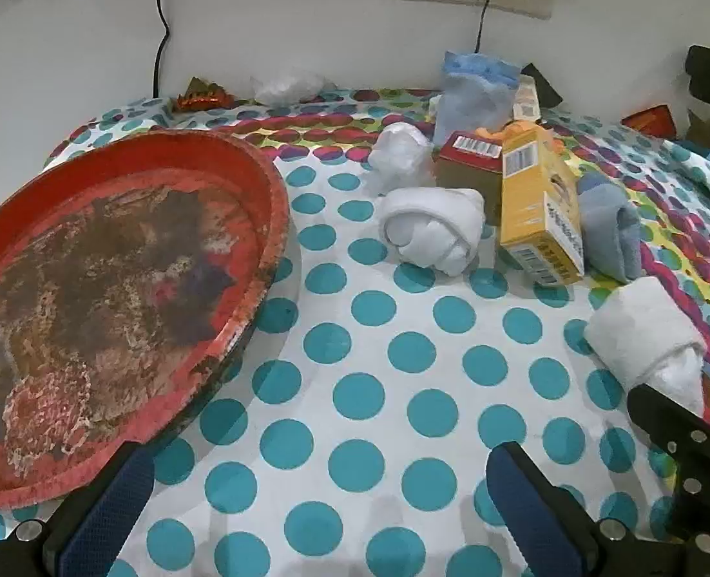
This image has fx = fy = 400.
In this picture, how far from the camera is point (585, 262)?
0.241 m
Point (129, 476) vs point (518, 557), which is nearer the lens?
point (129, 476)
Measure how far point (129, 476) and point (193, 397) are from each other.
0.061 m
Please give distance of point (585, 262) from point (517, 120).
0.134 m
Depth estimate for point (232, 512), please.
0.146 m
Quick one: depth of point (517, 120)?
0.293 m
